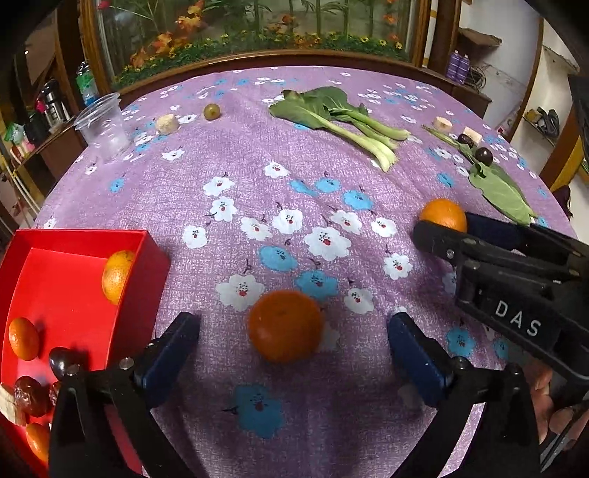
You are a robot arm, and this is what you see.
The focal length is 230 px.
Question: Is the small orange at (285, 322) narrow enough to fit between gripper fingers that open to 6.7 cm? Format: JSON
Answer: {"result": true}

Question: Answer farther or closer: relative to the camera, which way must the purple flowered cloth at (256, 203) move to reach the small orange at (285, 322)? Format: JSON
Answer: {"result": "closer"}

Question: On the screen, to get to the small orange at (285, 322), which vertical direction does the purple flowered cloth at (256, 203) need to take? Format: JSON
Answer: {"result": "down"}

